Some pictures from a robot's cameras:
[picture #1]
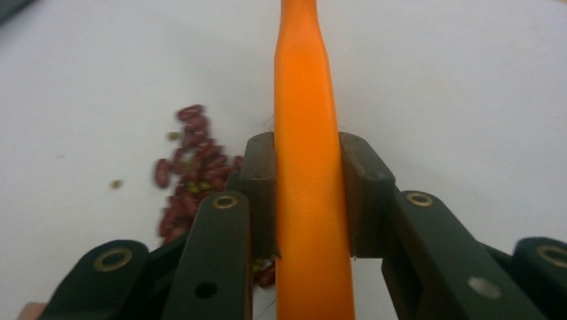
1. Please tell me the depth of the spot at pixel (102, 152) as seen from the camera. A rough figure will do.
0.16 m
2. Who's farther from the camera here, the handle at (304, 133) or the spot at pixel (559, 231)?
the spot at pixel (559, 231)
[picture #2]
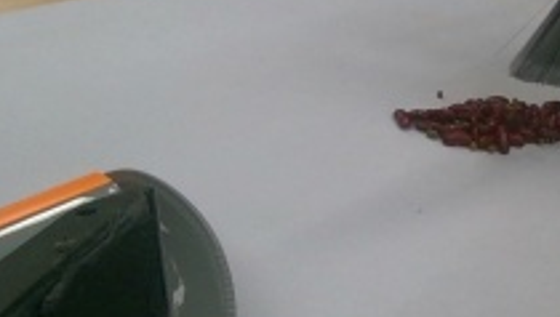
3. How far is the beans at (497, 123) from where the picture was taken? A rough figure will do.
0.33 m
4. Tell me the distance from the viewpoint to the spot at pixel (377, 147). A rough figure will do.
0.31 m
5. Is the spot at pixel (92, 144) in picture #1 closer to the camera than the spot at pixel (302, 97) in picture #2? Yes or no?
yes
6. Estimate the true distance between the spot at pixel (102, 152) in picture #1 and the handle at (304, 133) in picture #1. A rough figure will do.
0.13 m
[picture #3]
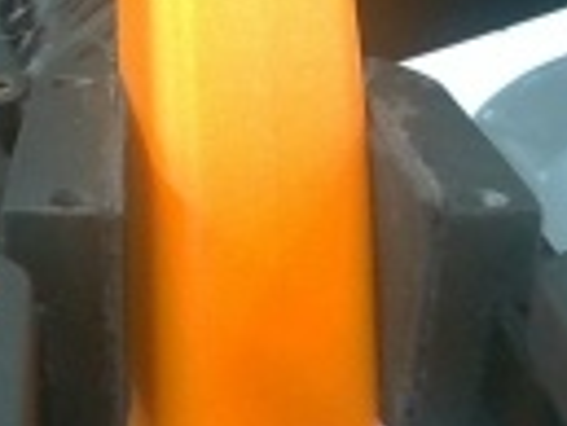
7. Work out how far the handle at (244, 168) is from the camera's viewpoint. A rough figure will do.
0.09 m
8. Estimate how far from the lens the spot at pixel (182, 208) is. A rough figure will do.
0.09 m
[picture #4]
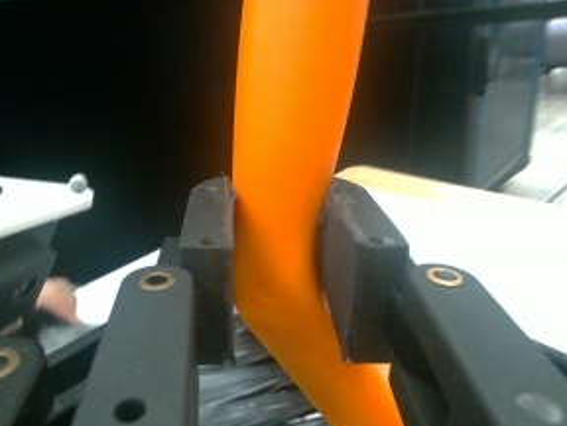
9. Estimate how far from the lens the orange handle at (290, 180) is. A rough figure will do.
0.09 m
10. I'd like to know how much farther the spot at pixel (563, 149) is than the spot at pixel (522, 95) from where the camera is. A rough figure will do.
0.49 m
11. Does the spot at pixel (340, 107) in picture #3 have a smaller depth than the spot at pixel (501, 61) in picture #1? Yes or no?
yes
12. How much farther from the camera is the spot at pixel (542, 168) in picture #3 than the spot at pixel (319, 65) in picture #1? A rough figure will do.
0.29 m
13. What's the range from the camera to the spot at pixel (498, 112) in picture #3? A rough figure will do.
0.39 m
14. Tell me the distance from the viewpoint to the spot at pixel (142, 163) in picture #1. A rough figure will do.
0.16 m
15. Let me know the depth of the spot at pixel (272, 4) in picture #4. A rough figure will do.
0.09 m
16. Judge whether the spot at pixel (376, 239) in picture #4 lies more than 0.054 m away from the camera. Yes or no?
yes
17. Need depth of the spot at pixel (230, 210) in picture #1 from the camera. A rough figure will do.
0.07 m
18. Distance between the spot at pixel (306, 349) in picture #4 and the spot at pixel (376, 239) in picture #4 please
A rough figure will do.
0.04 m
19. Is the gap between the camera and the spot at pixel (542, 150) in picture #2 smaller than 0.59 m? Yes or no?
yes
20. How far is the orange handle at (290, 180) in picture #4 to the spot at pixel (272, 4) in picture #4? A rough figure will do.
0.04 m
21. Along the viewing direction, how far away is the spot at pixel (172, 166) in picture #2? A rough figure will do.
0.28 m
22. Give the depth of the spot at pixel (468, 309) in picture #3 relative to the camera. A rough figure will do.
0.08 m
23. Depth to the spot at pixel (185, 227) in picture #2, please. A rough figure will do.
0.22 m
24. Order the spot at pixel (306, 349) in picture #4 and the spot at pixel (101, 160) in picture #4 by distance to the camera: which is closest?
the spot at pixel (306, 349) in picture #4
